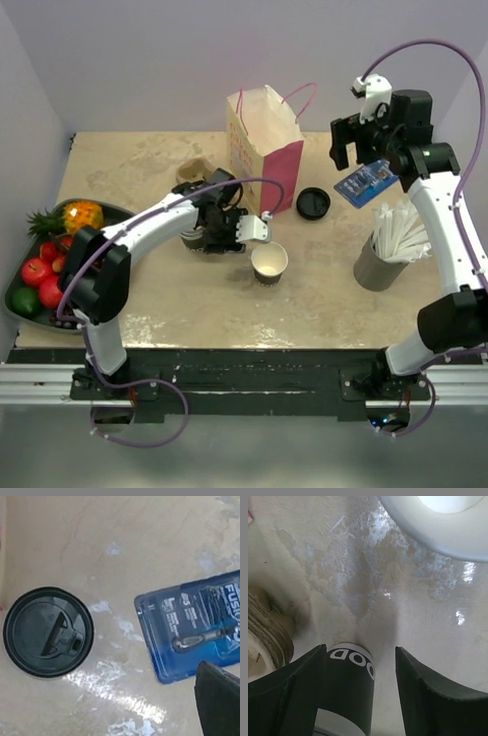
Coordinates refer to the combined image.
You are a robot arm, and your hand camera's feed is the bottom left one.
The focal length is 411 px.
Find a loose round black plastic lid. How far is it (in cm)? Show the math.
Position in the image: (48, 632)
Edges: (3, 632), (93, 632)
Size in pixels = 93 − 3 = 90 px
Physical size ≈ 9.2 cm
Depth = focal length × physical size / size in pixels = 411 × 9.2 / 90 = 42.0 cm
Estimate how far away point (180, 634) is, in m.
0.46
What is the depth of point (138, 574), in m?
0.47
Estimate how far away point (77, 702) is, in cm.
44.4
